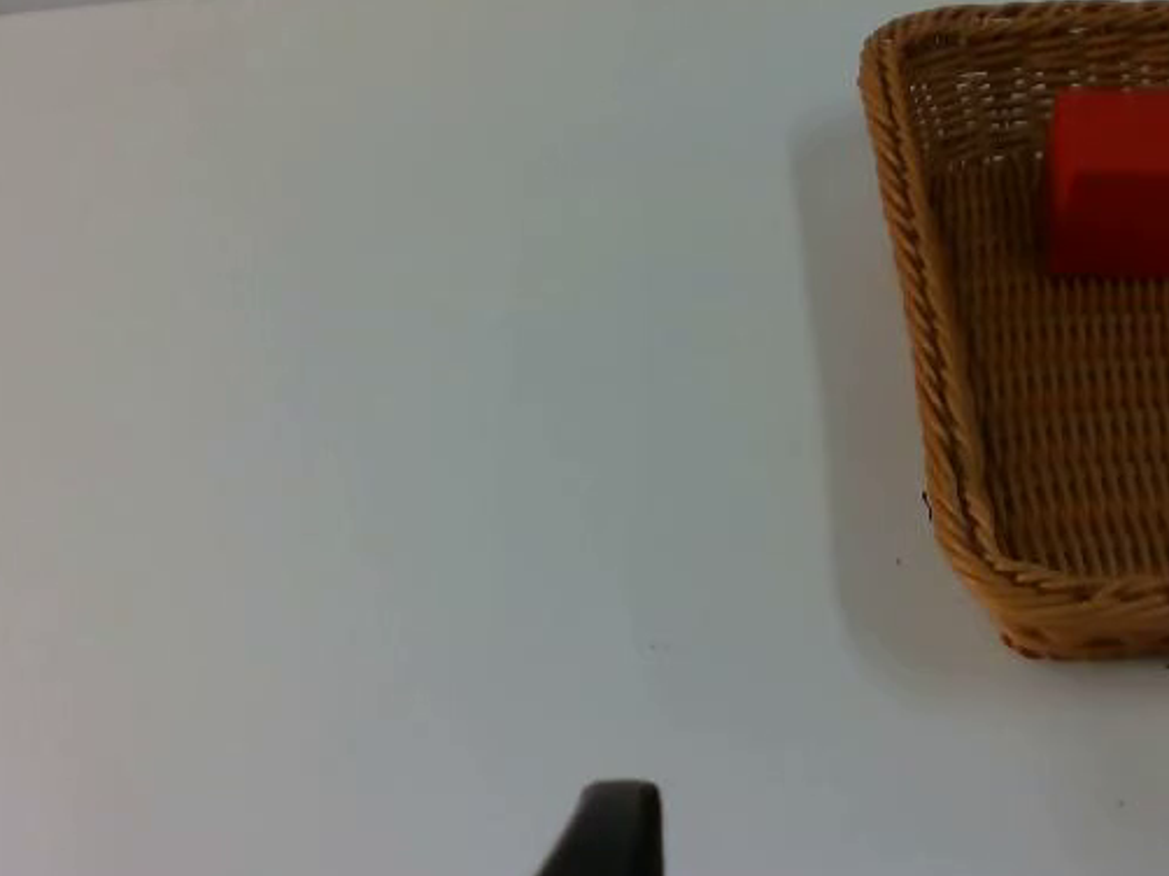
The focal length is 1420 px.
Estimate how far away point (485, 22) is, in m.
0.70
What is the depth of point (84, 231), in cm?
61.0
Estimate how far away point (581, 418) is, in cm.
53.2
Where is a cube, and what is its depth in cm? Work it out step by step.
Location: (1123, 161)
Edges: (1127, 92), (1127, 278)
Size in the image = 278 - 92 = 186 px
Real size ≈ 6.8 cm
Depth = focal length × real size / size in the image = 1420 × 6.8 / 186 = 51.9 cm
